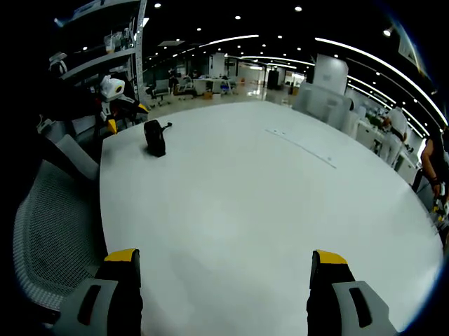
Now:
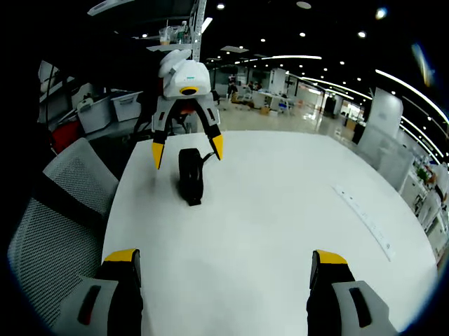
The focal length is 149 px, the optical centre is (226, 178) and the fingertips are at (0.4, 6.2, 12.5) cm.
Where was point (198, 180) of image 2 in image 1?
[160, 139]
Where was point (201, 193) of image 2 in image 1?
[164, 148]
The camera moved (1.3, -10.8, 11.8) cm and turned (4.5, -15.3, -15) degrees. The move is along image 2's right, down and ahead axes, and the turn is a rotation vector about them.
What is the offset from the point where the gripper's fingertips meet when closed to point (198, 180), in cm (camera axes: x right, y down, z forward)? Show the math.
Match in image 1: (160, 139)
Lens distortion: too large to triangulate
Depth ≈ 28.0 cm
Right of the camera = (x - centre x) · depth / focal length = (198 - 226) · 28.0 / 149 = -5.3 cm
Down from the camera = (y - centre y) · depth / focal length = (180 - 178) · 28.0 / 149 = 0.4 cm
Offset = (right, down, depth) - fingertips = (-5.3, 0.4, 28.0) - (0.4, 6.2, 12.5) = (-5.7, -5.8, 15.5) cm
Would closing now pinch that exact spot? no
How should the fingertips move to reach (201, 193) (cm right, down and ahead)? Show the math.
Match in image 1: (164, 148)
Lens distortion: too large to triangulate
Depth ≈ 28.5 cm
Right of the camera = (x - centre x) · depth / focal length = (201 - 226) · 28.5 / 149 = -4.8 cm
Down from the camera = (y - centre y) · depth / focal length = (193 - 178) · 28.5 / 149 = 2.9 cm
Offset = (right, down, depth) - fingertips = (-4.8, 2.9, 28.5) - (0.4, 6.2, 12.5) = (-5.2, -3.3, 16.0) cm
Would closing now pinch that exact spot? no
